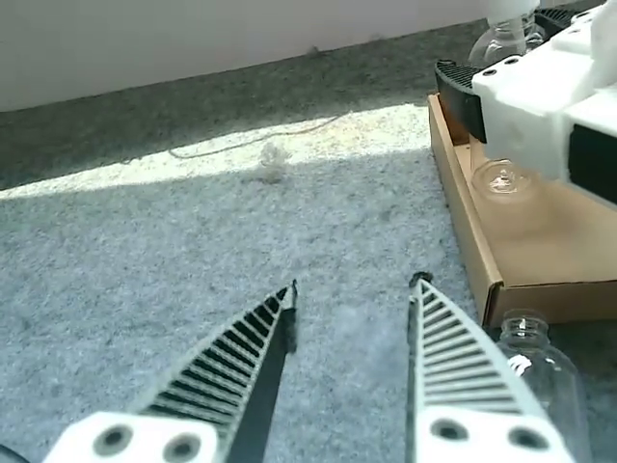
In this image, the depth of the point at [553, 166] is roughly 17 centimeters.
The estimated depth of the point at [201, 133] from the camera is 38 centimeters.
The distance between the lens and the point at [299, 402] is 22 centimeters.
The camera sees the point at [605, 140] at a depth of 14 centimeters.
From the look of it, the point at [334, 203] is 30 centimeters from the camera.
